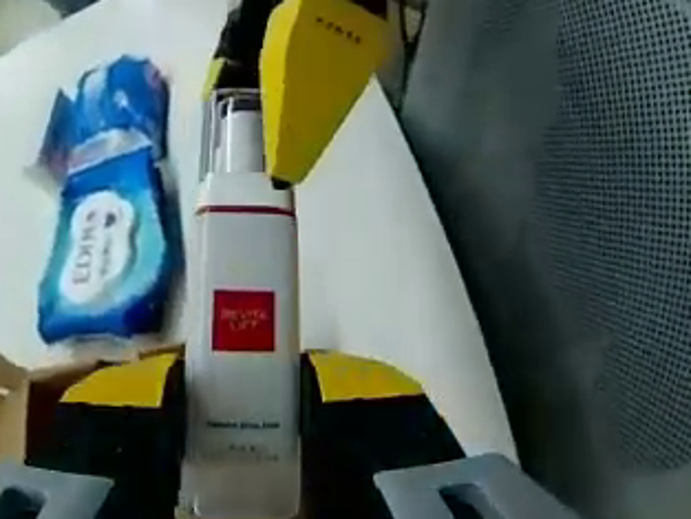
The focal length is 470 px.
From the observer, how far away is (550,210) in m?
0.253

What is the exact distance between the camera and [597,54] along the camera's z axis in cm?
18.8

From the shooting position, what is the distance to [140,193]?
372mm

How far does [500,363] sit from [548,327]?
0.056 meters

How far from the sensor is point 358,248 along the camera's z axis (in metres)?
0.344

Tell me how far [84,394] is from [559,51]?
24.8 cm

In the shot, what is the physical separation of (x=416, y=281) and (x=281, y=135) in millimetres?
228

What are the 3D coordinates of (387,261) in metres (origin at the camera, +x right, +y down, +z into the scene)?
(0.030, 0.002, 0.335)

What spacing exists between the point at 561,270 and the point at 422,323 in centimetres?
9.9

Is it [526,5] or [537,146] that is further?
[537,146]

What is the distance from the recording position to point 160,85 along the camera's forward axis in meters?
0.459

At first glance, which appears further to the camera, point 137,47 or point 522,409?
point 137,47

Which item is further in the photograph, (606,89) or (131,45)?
(131,45)

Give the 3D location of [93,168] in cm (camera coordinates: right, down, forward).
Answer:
(-23.5, -7.9, 38.6)

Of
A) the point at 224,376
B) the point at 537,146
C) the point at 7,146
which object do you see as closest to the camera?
the point at 224,376

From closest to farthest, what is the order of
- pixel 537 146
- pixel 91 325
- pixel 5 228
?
pixel 537 146
pixel 91 325
pixel 5 228

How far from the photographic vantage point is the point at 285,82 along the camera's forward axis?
0.351ft

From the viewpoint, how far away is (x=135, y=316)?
0.323 m

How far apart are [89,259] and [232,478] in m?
0.315

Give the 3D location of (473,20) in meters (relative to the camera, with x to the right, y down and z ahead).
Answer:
(0.089, -0.145, 0.265)

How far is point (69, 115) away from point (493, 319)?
45.6 centimetres

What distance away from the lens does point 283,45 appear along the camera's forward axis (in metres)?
0.106

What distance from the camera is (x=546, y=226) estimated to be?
258mm
